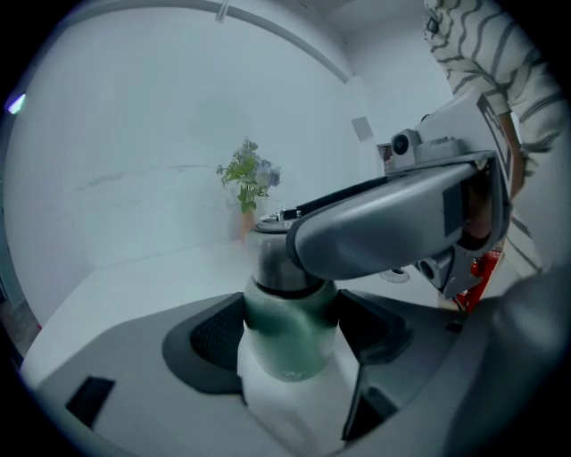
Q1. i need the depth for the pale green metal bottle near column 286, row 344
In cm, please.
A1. 6.6 centimetres

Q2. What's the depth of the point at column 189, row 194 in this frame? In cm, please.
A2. 40.4 centimetres

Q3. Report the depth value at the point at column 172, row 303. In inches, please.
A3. 6.8 inches

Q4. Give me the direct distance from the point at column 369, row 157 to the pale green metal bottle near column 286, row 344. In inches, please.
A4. 62.5 inches

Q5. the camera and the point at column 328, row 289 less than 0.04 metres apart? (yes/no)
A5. no

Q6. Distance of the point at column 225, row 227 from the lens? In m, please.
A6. 0.500 metres

